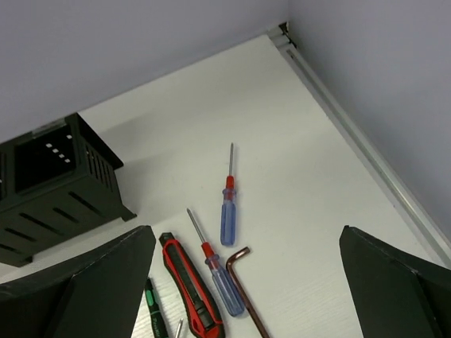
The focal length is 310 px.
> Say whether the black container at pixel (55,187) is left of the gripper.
Yes
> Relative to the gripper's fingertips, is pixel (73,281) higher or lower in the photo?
Pixel (73,281) is lower in the photo.
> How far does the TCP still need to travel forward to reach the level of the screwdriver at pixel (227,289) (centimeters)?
That'd be 7.8 centimeters.
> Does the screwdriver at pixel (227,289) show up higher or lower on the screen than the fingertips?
In the image, the screwdriver at pixel (227,289) appears lower than the fingertips.
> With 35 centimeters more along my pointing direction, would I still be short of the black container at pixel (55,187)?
No
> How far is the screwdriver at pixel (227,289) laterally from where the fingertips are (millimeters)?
I'd say 22 millimeters to the left.
